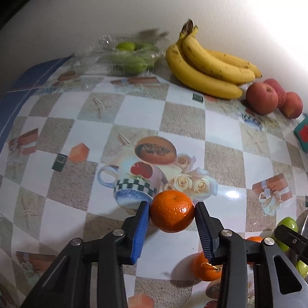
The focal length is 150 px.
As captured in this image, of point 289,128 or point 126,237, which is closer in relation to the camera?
point 126,237

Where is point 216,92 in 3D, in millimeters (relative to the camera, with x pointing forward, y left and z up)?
(237, -112, 119)

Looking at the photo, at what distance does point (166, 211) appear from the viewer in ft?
0.345

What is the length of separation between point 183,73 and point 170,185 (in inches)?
7.90

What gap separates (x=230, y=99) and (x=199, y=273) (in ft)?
0.993

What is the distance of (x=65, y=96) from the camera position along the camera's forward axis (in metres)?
0.229

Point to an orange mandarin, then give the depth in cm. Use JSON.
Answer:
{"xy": [171, 214], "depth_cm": 10.3}

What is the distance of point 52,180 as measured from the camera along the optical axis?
6.31 inches

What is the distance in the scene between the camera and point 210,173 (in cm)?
17.8

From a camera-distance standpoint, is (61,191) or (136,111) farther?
(136,111)

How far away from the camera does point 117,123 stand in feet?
0.671

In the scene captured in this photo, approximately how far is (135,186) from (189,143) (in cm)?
9.2

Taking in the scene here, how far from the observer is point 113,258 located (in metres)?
0.053

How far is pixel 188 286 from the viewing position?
0.111m

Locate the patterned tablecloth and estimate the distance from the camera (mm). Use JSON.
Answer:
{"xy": [191, 133], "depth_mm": 205}

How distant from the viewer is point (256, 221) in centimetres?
14.9

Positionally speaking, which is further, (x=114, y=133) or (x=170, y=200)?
(x=114, y=133)

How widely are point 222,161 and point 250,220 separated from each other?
93 millimetres

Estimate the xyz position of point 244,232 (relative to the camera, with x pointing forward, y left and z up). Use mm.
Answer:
(142, -116, -102)
